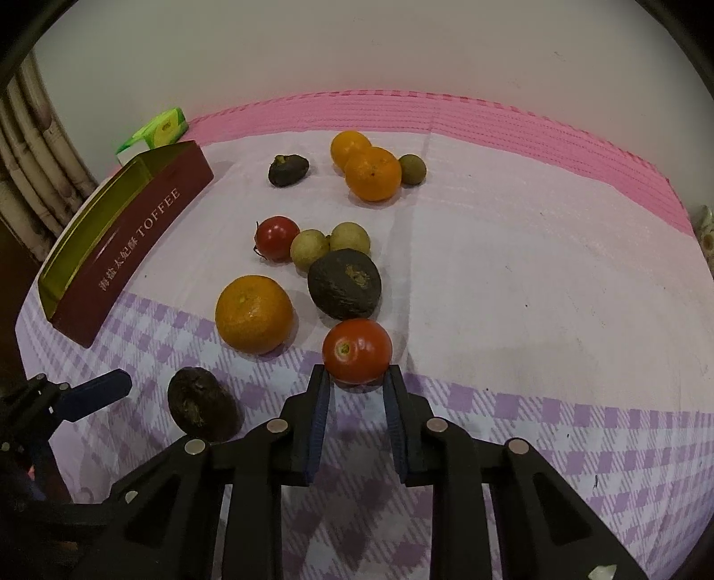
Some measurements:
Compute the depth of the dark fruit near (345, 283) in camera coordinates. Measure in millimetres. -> 129 mm
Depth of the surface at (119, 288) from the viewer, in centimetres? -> 18.4 cm
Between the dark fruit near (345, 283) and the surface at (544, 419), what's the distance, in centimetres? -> 12.2 cm
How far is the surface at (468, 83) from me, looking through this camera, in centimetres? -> 28.0 cm
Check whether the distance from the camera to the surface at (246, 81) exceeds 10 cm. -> yes
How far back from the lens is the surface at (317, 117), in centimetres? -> 29.8 cm
